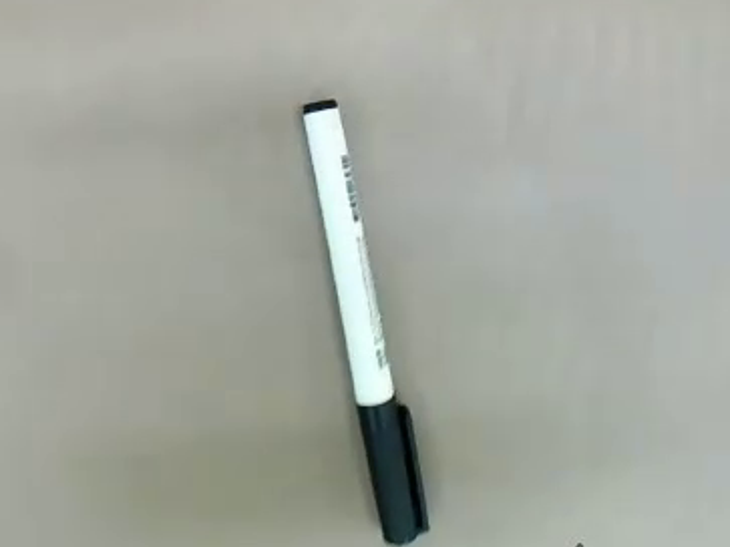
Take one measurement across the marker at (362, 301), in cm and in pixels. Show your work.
Actual size ≈ 13.8 cm
Edges: (323, 100), (409, 542)
Apparent size = √((409 − 323)² + (542 − 100)²) = 450 px
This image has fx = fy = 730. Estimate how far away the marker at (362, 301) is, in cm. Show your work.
Depth = focal length × actual size / apparent size = 730 × 13.8 / 450 = 22.4 cm
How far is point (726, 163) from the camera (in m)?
0.207
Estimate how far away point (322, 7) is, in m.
0.190
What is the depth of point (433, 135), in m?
0.202
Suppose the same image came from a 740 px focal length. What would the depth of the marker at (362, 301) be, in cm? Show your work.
Depth = focal length × actual size / apparent size = 740 × 13.8 / 450 = 22.7 cm
